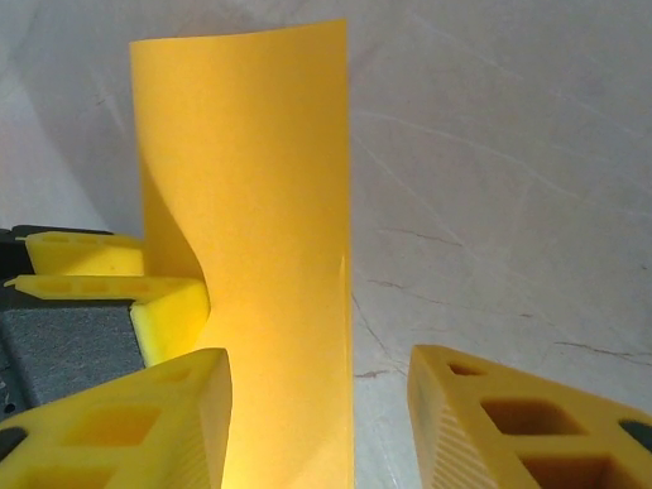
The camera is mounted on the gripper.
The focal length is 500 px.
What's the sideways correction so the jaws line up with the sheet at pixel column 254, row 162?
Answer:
21 millimetres left
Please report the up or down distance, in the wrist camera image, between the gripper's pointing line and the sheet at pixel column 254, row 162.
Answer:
5 millimetres up
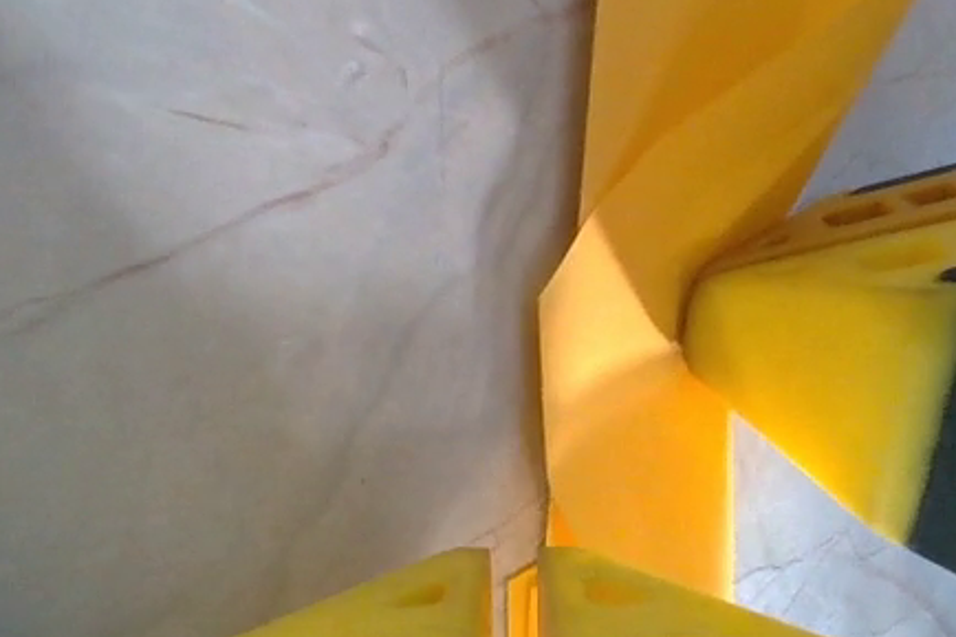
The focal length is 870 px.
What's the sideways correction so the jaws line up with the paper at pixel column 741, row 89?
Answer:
33 millimetres right
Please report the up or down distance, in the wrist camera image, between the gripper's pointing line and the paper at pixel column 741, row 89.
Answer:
41 millimetres up
